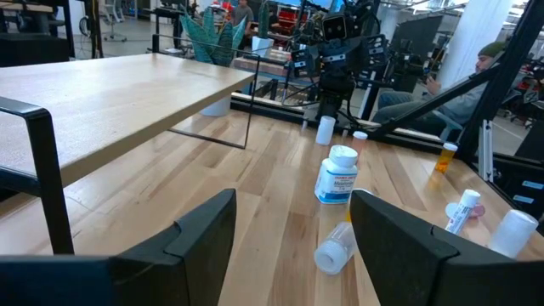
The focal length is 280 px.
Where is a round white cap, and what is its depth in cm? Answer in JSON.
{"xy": [329, 254], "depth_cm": 29.0}
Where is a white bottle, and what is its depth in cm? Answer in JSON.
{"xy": [344, 160], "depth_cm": 20.9}
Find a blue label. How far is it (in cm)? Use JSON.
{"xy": [529, 184], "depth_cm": 68.8}
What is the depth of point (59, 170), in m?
0.132
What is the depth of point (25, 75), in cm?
26.2
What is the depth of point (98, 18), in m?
4.154
